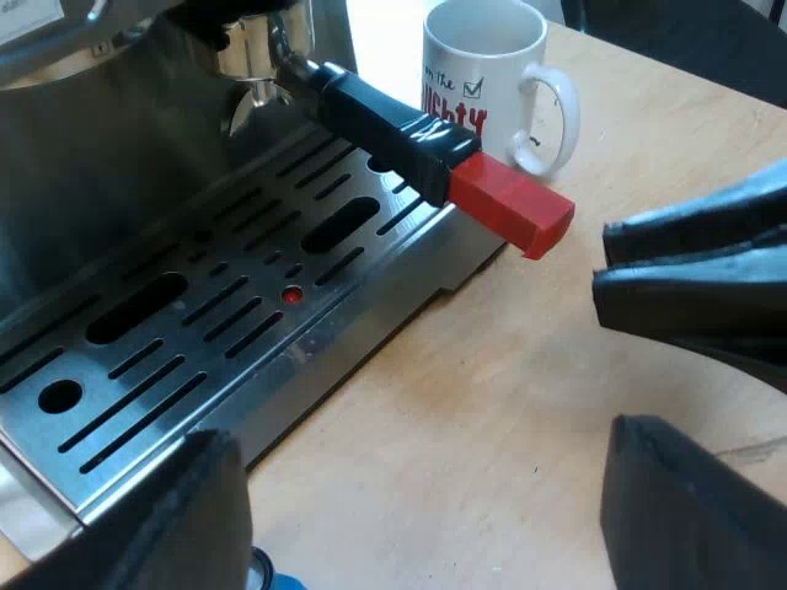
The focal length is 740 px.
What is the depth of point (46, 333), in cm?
36.3
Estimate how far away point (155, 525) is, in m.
0.087
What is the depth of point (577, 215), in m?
0.507
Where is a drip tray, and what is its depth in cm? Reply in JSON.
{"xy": [234, 320], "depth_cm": 37.4}
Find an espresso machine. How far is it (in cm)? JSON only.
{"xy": [225, 226], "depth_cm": 41.3}
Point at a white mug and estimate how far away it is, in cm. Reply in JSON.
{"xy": [482, 79], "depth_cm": 47.2}
